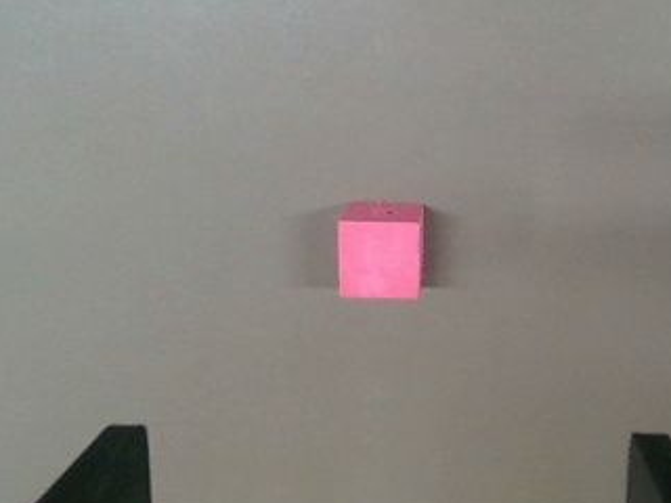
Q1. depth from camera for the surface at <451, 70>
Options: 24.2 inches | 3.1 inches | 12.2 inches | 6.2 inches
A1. 24.2 inches

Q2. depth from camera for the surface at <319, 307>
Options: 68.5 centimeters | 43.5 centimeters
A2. 68.5 centimeters

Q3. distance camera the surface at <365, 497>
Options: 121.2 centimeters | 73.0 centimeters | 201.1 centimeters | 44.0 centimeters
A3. 73.0 centimeters

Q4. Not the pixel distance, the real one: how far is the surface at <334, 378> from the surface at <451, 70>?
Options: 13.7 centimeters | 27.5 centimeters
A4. 27.5 centimeters

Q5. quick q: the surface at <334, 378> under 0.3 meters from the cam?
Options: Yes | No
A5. No

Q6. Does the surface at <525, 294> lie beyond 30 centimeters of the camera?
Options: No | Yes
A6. Yes

